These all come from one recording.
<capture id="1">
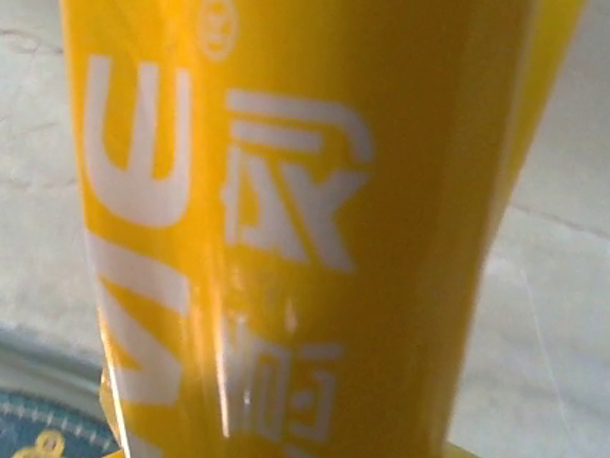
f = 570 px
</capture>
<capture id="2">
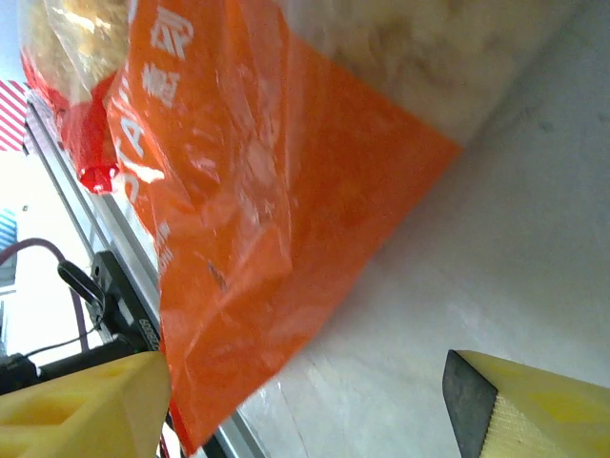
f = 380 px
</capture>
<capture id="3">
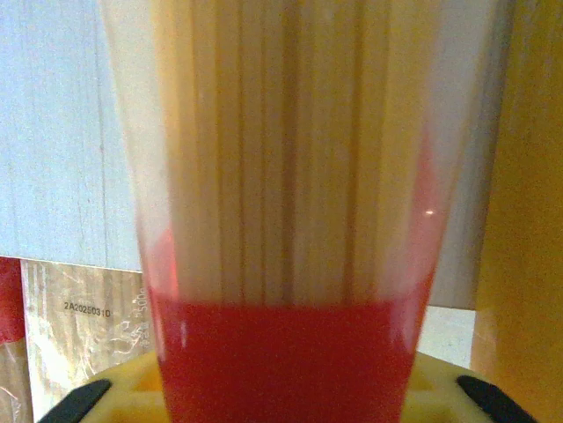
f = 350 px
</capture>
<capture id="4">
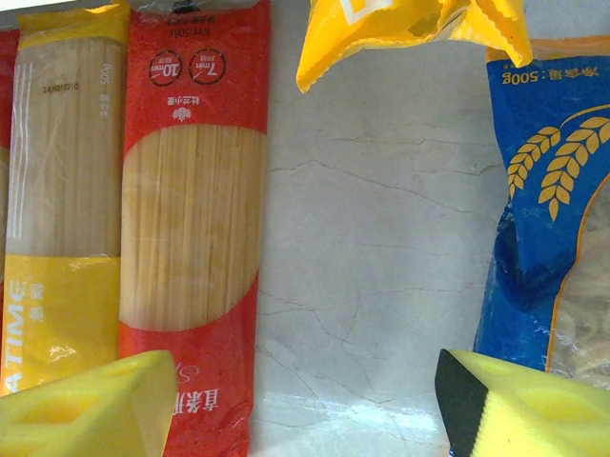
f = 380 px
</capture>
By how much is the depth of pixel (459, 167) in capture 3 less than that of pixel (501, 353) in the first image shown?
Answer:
6.0 centimeters.
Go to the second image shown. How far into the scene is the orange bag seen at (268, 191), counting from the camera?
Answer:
Approx. 10.6 centimeters.
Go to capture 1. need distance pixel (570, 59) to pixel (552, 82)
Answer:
Approx. 0.6 centimeters.
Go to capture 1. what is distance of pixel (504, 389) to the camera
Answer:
Approx. 15.8 centimeters.
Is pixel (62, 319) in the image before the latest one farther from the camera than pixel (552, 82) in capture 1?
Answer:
Yes.
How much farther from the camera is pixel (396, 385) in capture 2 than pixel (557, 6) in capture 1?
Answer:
3.2 centimeters.
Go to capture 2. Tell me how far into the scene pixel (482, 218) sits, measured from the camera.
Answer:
Approx. 11.5 centimeters.
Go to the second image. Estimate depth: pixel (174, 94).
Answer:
Approx. 11.9 centimeters.
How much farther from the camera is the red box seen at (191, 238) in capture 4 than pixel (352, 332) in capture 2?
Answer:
4.8 centimeters.
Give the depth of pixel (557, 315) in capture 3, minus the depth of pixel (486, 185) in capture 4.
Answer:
-11.9 centimeters.
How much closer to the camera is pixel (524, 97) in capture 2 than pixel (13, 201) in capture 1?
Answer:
5.1 centimeters.
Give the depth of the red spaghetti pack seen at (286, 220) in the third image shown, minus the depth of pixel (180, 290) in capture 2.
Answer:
-9.3 centimeters.
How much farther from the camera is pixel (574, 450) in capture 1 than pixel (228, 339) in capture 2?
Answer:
3.4 centimeters.
